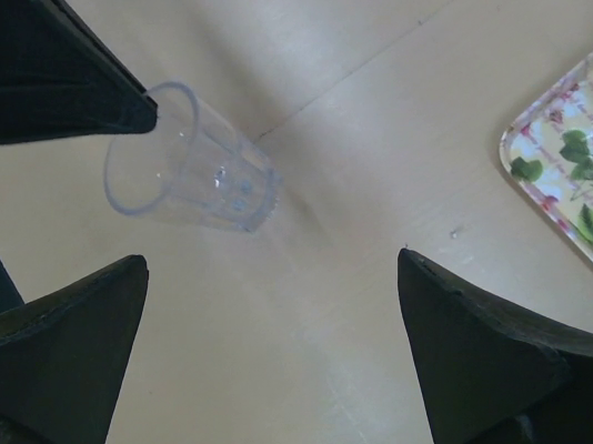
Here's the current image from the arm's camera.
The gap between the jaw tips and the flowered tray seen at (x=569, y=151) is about 10 inches.
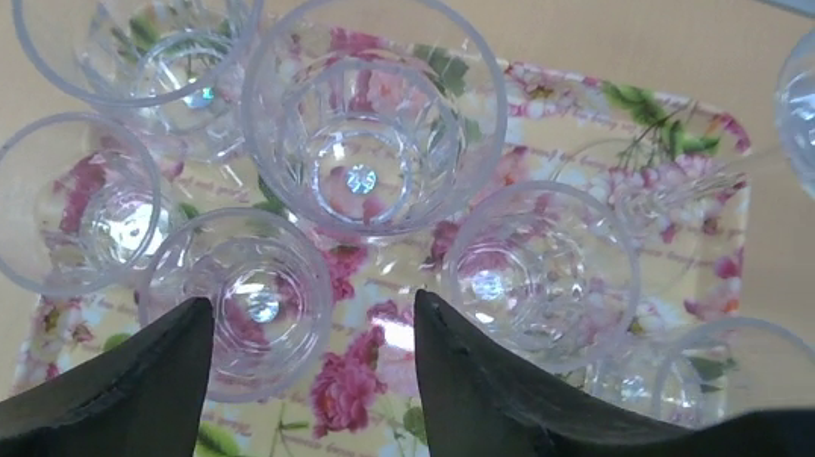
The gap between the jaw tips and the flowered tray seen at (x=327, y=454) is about 5 inches.
